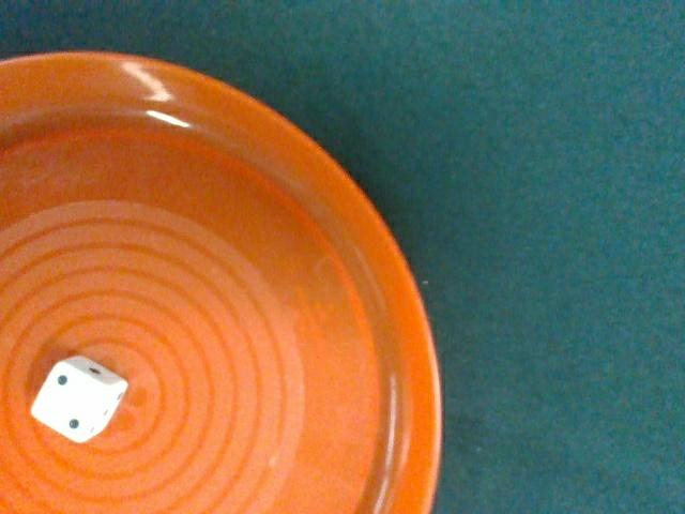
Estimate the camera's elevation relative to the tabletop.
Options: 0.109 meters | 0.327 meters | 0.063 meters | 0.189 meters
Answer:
0.189 meters
